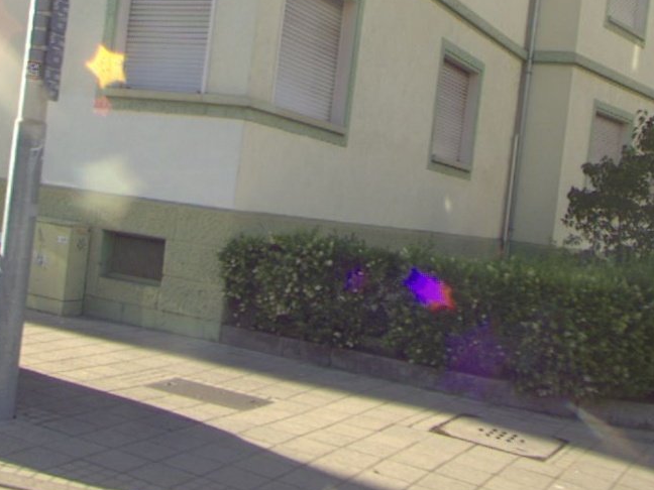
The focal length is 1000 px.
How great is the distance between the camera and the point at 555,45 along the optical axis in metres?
18.0

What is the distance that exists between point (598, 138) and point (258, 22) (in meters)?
11.4

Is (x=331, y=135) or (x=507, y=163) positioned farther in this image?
(x=507, y=163)

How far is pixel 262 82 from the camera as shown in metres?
9.96

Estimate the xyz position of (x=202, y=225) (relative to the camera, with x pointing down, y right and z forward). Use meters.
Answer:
(-0.19, -1.24, 9.80)

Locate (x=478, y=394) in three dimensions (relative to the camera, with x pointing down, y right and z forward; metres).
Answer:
(1.20, 1.25, 8.61)

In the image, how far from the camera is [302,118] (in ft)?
36.8

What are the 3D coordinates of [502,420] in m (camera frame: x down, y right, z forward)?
(1.33, 1.35, 8.11)

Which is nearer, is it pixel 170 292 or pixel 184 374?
pixel 184 374

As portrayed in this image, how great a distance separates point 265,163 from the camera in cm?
1021

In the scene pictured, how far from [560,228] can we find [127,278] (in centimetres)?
997

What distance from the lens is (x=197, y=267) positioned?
9.83 meters

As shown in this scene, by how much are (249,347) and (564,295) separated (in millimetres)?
2946

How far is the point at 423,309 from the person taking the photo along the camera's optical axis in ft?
28.9

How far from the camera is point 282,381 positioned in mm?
8486

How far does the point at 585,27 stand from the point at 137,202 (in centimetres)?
1073

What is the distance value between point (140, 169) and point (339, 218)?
277 centimetres

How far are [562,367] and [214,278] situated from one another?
3.36 m

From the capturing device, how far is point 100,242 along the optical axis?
10339mm

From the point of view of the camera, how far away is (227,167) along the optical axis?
9.77m

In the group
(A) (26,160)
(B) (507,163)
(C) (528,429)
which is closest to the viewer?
(A) (26,160)

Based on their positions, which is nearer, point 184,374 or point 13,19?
point 184,374

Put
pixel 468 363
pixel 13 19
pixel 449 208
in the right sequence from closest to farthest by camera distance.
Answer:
pixel 468 363 → pixel 13 19 → pixel 449 208
